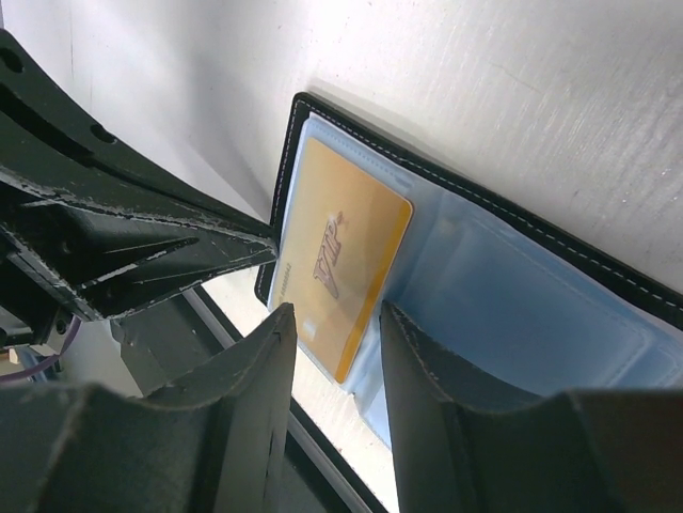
Question: What's the depth of the surface at 335,280 in this frame?
Answer: around 16.2 cm

Question: Does the surface at 85,359 sit beyond the 30 cm mark from the camera? (yes/no)
Answer: yes

Question: Give the depth of the surface at 186,63 relative to the camera.
Answer: around 21.8 cm

Question: What is the true 3D distance from the surface at 94,371 to the surface at 85,359?
Answer: around 2.5 cm

Question: Not the pixel distance, the real one: how far is the surface at 334,76 from the surface at 335,280?
Answer: around 7.6 cm

Question: Which one is farther, camera-wise: the surface at 334,76 or the surface at 208,293?
Answer: the surface at 208,293

